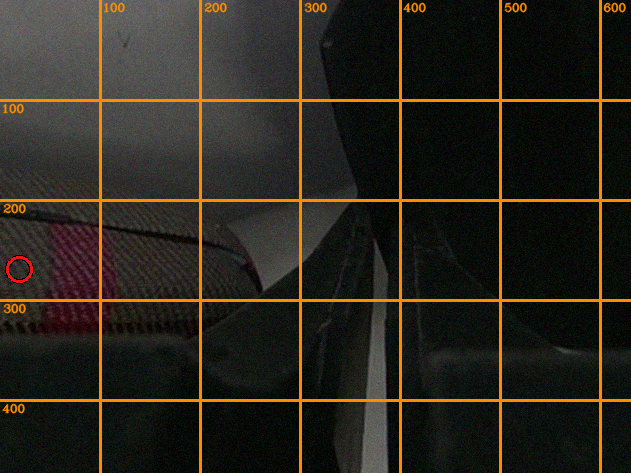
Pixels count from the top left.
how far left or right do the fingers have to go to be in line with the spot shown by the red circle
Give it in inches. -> 1.9 to the left
